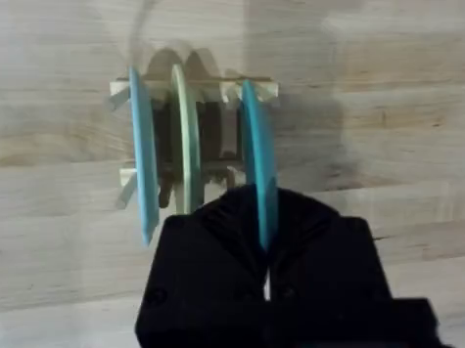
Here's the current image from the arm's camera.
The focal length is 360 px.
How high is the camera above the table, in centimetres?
29.8 cm

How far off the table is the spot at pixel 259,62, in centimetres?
0.0 cm

